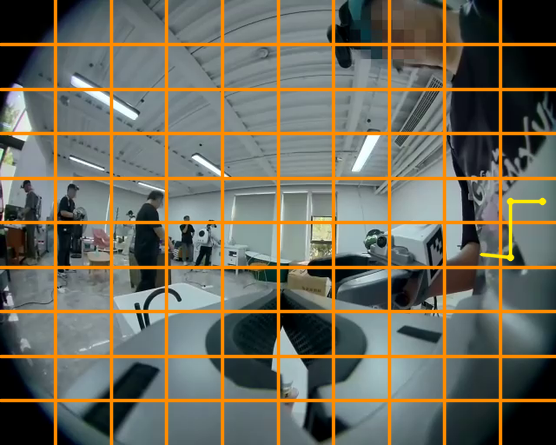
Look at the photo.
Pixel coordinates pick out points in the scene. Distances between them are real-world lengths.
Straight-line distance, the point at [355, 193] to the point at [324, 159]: 5.0 ft.
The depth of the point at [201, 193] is 15.3 ft.
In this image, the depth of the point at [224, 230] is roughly 14.1 ft.
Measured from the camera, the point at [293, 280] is 7.8 ft away.
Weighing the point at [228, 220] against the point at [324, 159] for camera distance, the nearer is the point at [324, 159].
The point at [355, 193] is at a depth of 11.2 ft.
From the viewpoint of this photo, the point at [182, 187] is 14.5 ft away.
